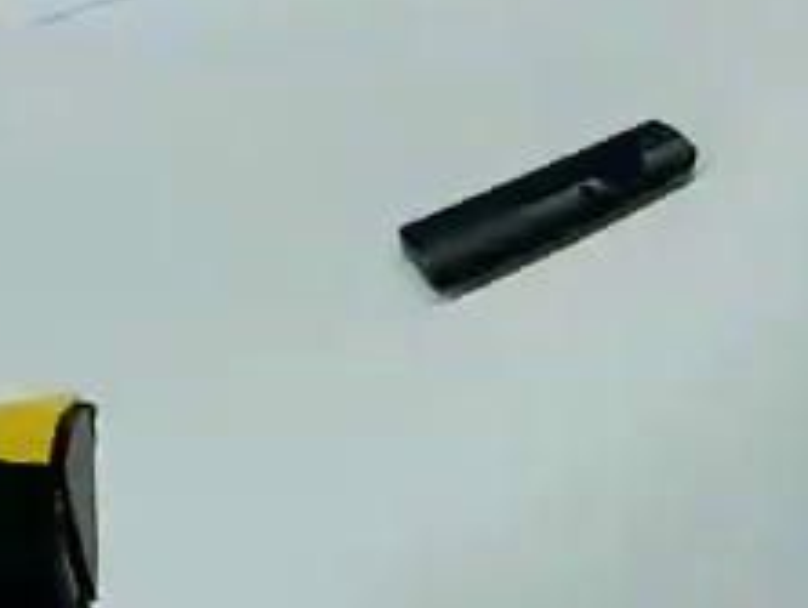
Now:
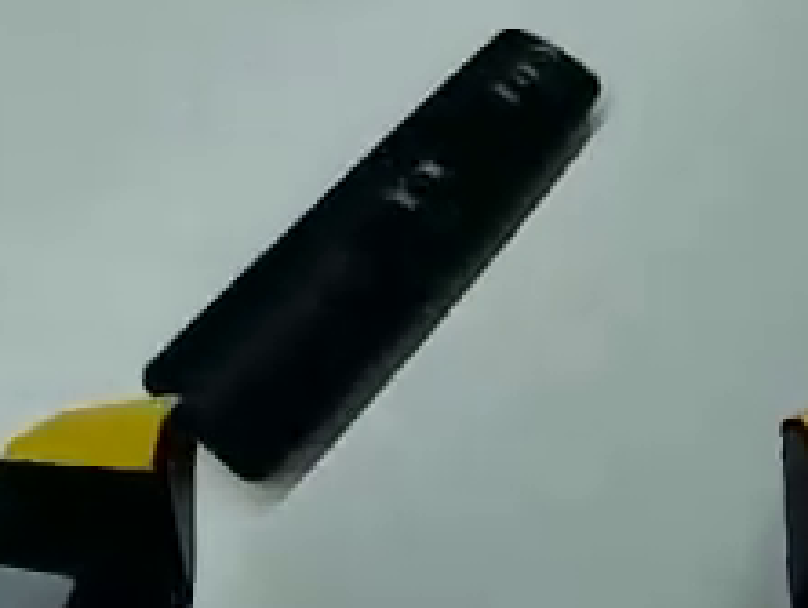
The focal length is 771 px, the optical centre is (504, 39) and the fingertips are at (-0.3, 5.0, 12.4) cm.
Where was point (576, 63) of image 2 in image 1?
[688, 144]
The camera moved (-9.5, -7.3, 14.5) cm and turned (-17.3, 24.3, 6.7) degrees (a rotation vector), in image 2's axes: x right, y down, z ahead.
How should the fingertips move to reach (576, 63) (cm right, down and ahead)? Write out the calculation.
Same point in image 1: (688, 144)
Lens distortion: small
With the camera's turn undone = (688, 144) rotated by (17.3, -24.3, -6.7) degrees = (351, -96)
Disparity in x = 351 - 576 = -225 px
Pixels from centre = 351 - 504 = -153 px
Depth = (focal length * move right - pixels from centre * move ahead) / disparity = (771 * (-9.5) - (-153) * 14.5) / (-225) = (-7324.5 - (-2218.5)) / (-225) = -5106 / (-225) = 22.7 cm
Right of the camera = (x - centre x) * depth / focal length = (576 - 504) * 22.7 / 771 = 2.1 cm
Down from the camera = (y - centre y) * depth / focal length = (63 - 39) * 22.7 / 771 = 0.7 cm
From the fingertips = (right, down, depth) - fingertips = (2.1, 0.7, 22.7) - (-0.3, 5.0, 12.4) = (2.4, -4.3, 10.3) cm
If I closed now, would that point be between the fingertips? no
